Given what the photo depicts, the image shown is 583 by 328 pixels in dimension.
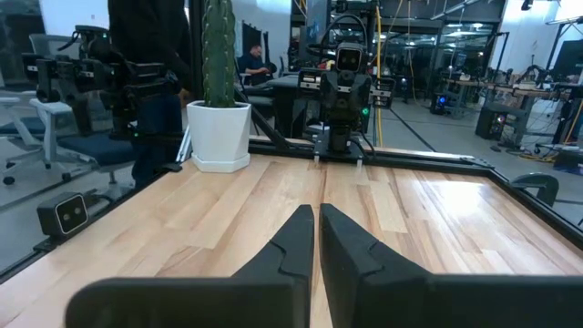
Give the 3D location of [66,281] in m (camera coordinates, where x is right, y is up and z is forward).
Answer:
(-0.246, -0.128, 0.321)

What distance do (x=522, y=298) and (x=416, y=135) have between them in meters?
5.157

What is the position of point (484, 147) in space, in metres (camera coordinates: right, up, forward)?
(2.870, 0.277, 4.292)

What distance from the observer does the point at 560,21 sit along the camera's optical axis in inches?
176.77

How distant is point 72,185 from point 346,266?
9.373ft

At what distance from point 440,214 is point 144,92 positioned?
30.21 inches

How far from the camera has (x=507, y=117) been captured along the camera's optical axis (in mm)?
4610

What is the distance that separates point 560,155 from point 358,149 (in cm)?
420.7

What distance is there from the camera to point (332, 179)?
2.100 feet

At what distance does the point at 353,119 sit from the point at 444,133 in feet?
16.330

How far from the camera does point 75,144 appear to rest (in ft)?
5.482

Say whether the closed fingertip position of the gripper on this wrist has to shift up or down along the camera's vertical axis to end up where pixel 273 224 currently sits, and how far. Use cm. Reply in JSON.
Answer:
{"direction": "down", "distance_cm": 7.2}

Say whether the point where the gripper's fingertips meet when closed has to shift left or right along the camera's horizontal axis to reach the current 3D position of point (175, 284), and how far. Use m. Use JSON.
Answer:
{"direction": "left", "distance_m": 0.024}

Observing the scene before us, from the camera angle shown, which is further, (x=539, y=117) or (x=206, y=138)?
(x=539, y=117)

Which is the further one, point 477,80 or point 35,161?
point 477,80

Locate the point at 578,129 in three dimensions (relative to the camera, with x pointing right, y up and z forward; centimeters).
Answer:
(378.3, 47.2, 380.4)

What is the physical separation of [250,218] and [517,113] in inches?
211.76

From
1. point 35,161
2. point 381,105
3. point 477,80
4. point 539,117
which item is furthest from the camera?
point 477,80

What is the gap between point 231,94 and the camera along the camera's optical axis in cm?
63.0

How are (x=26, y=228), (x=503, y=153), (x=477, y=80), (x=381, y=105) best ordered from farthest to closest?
(x=477, y=80) > (x=503, y=153) > (x=26, y=228) > (x=381, y=105)

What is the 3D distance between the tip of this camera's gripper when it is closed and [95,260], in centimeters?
36.3

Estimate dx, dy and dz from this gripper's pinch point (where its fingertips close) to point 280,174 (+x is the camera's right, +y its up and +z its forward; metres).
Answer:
(-0.030, 0.000, 0.543)

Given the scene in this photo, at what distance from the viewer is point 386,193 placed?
0.589 meters

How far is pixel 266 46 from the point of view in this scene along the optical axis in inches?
225.88

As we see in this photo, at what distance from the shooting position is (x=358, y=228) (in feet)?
0.272

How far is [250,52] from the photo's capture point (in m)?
5.482

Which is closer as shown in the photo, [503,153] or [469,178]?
[469,178]
